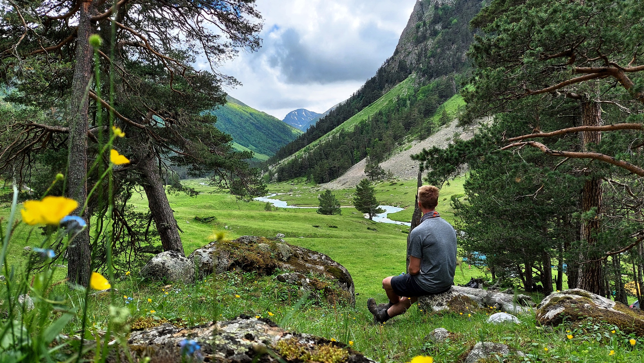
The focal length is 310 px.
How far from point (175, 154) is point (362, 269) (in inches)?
645

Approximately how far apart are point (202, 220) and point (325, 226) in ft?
52.0

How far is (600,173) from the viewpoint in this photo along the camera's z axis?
7434 mm

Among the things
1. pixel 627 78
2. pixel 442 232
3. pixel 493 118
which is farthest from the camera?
pixel 493 118

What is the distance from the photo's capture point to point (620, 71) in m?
6.58

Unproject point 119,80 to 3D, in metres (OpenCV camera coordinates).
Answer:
(-5.06, -2.53, 7.81)

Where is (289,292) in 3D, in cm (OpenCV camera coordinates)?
(-66, 221, 624)

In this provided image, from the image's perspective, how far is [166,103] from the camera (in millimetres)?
8984

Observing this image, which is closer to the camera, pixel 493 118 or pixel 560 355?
pixel 560 355

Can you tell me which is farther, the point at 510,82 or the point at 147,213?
the point at 147,213

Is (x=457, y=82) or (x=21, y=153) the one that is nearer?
(x=21, y=153)

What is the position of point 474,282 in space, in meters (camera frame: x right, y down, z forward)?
(7.56, 5.02, 15.52)

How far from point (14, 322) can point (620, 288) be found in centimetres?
1821

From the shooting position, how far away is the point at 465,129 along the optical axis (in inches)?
444

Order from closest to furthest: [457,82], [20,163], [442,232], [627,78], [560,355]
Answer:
[560,355]
[442,232]
[627,78]
[20,163]
[457,82]

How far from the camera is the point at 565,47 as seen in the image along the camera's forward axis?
6562mm

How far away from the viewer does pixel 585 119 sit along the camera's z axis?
8797 mm

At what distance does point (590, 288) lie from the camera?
341 inches

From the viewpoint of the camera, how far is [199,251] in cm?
710

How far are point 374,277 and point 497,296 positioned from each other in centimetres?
1289

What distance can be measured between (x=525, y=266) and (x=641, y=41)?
14199 millimetres

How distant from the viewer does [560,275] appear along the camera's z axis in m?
16.8

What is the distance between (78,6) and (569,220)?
16.5 meters
